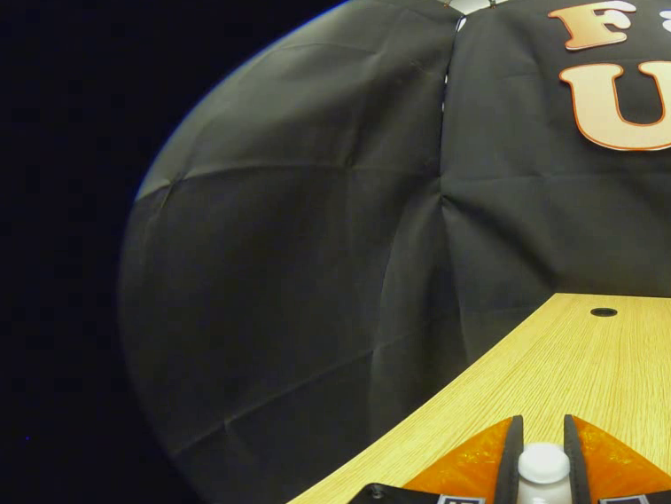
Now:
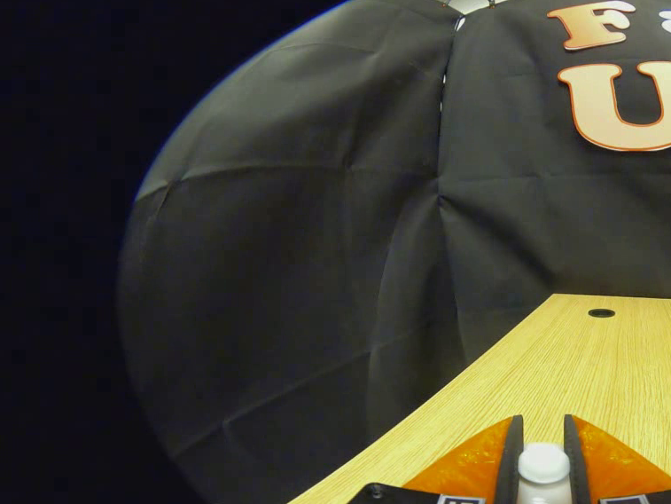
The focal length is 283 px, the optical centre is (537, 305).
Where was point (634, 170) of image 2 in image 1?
[635, 170]
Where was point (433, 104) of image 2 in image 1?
[434, 104]
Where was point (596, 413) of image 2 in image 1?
[598, 412]
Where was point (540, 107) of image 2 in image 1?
[542, 107]
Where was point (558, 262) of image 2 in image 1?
[561, 261]
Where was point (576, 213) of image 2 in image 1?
[578, 213]
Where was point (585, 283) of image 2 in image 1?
[587, 282]
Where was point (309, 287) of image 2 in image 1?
[312, 287]
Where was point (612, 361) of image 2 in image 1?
[614, 360]
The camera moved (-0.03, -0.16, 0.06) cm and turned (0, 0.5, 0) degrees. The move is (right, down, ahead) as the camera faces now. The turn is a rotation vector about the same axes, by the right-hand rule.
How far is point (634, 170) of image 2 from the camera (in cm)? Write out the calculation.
In image 1: (635, 170)
Lens distortion: too large to triangulate
Depth by eye ≈ 54.6 cm
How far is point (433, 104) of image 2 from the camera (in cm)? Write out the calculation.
In image 1: (434, 104)
Lens distortion: too large to triangulate
Depth by eye ≈ 53.5 cm
